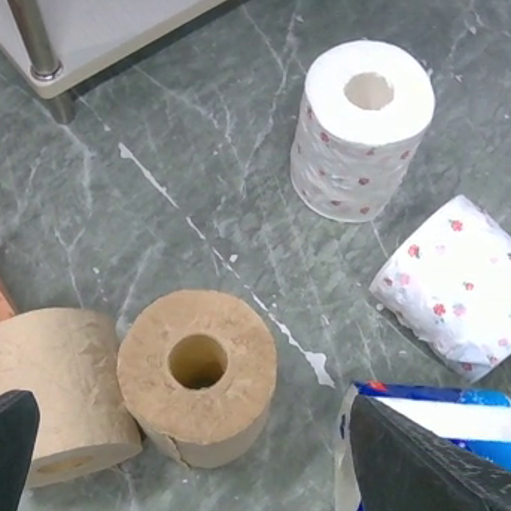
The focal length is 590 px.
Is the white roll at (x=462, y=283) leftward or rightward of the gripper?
right
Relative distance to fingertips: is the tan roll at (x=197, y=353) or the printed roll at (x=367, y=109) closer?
the tan roll
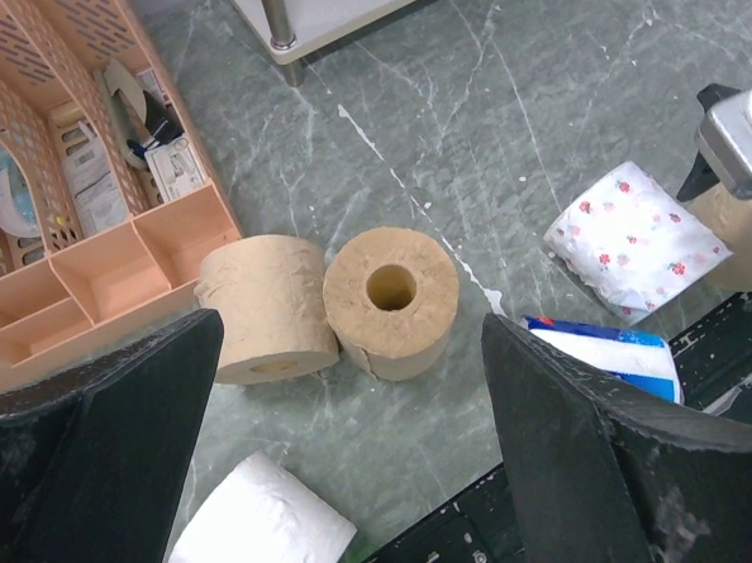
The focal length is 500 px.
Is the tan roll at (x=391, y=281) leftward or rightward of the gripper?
right
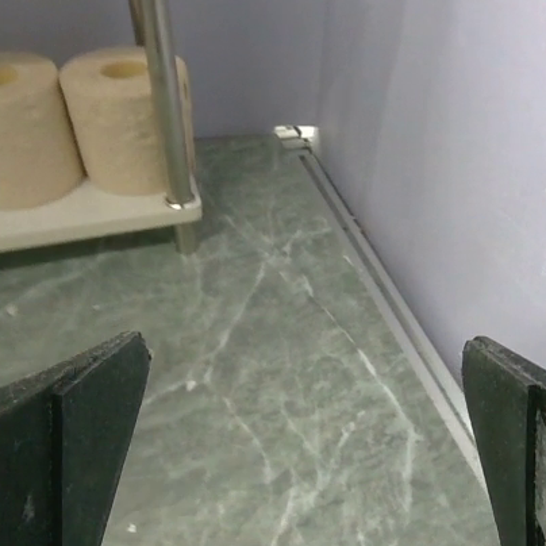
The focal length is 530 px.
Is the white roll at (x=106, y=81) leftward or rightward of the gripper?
left
